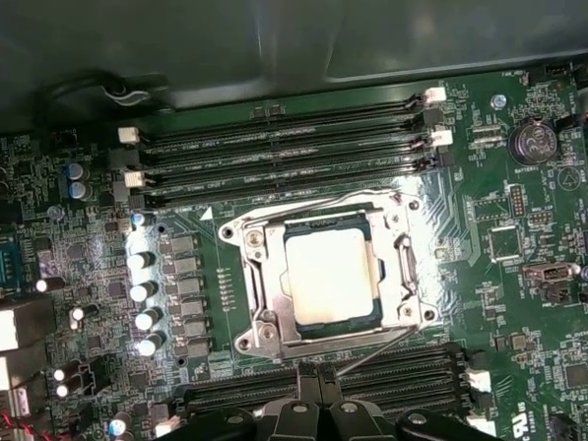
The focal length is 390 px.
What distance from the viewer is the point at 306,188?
7.64 inches

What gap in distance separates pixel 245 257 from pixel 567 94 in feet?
0.616

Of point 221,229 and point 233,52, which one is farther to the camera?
point 221,229

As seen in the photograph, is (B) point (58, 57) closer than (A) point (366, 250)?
Yes

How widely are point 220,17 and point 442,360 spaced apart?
0.592 ft

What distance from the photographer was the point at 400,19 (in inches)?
5.50

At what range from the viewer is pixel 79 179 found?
0.607 feet

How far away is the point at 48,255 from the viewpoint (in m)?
0.189

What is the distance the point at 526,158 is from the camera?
195 millimetres

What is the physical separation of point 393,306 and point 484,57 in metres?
0.129

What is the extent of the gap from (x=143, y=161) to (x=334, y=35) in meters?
0.100

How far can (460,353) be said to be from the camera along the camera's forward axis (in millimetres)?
185

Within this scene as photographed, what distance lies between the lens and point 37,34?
0.120m

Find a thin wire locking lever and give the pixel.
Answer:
[377, 353]

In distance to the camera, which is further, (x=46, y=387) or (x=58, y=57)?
(x=46, y=387)

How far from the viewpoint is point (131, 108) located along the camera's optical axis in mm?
185

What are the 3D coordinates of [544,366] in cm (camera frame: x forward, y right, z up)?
(20.0, 13.0, -7.6)

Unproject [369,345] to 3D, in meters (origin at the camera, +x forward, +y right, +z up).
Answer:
(0.194, 0.038, -0.063)
